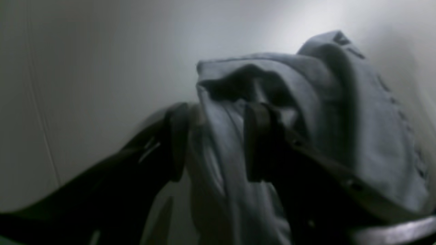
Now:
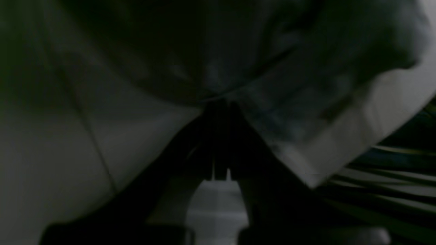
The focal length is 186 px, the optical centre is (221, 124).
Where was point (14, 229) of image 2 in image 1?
out of view
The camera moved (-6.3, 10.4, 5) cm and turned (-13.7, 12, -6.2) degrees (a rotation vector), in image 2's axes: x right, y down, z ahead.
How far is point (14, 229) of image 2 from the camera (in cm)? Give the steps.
Match in image 1: out of view, so can't triangulate
Depth ≈ 8.0 cm
